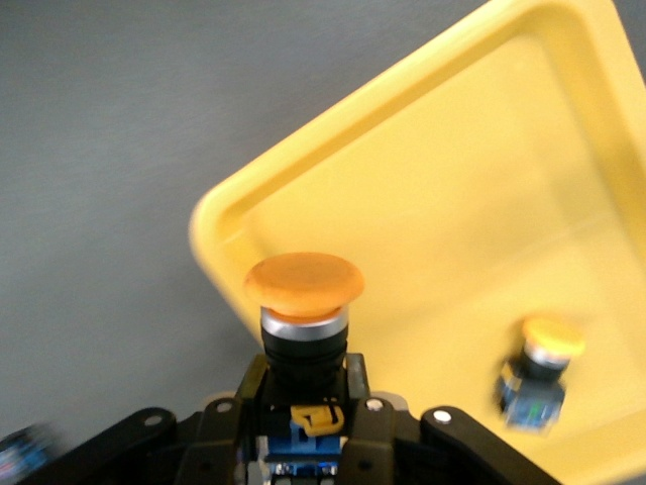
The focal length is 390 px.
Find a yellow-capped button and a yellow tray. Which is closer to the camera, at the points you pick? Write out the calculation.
Yellow-capped button: pixel (301, 285), depth ≈ 12.0 cm
Yellow tray: pixel (476, 179), depth ≈ 25.2 cm
Depths: 12.0 < 25.2
Closer to the camera: yellow-capped button
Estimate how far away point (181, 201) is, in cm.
26.9
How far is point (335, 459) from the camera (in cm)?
12.1
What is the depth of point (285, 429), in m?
0.120
